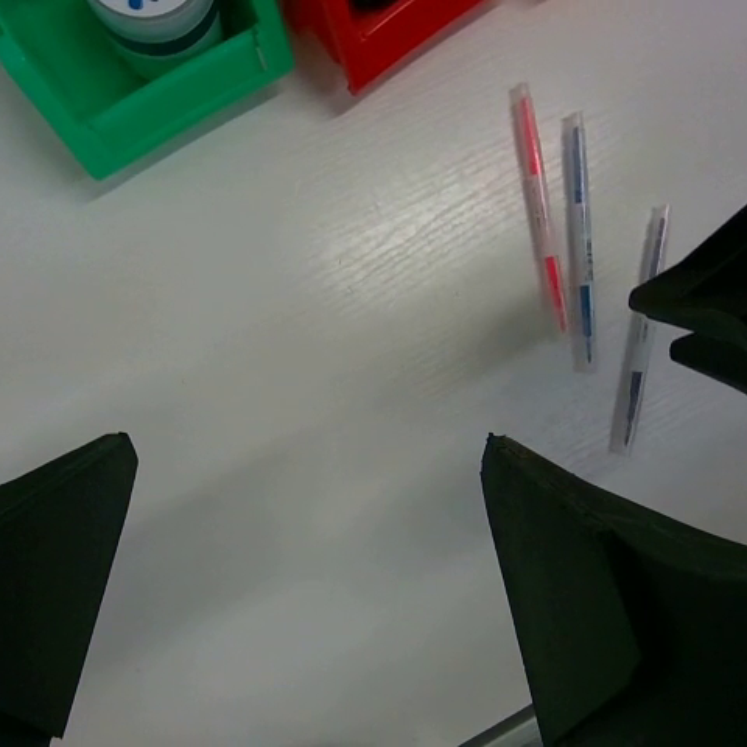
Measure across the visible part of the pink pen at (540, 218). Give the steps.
Physical size: about 14.4 cm
Edge pixels: (518, 86), (559, 329)
Size in pixels = sqrt((559 - 518)^2 + (329 - 86)^2) = 246 px
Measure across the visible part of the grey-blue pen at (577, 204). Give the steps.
Physical size: about 15.3 cm
Edge pixels: (573, 114), (586, 371)
Size in pixels = sqrt((586 - 573)^2 + (371 - 114)^2) = 257 px
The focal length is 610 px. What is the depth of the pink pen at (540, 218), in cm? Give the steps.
Depth = focal length * physical size / size in pixels = 610 * 14.4 / 246 = 35.7 cm
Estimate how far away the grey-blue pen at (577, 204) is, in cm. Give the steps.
Depth = focal length * physical size / size in pixels = 610 * 15.3 / 257 = 36.3 cm
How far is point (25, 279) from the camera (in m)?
0.34
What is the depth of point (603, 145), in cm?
36.2
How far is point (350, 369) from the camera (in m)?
0.36
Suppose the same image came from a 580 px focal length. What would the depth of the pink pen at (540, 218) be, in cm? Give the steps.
Depth = focal length * physical size / size in pixels = 580 * 14.4 / 246 = 34.0 cm
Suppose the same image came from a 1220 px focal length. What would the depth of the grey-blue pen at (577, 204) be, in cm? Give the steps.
Depth = focal length * physical size / size in pixels = 1220 * 15.3 / 257 = 72.6 cm
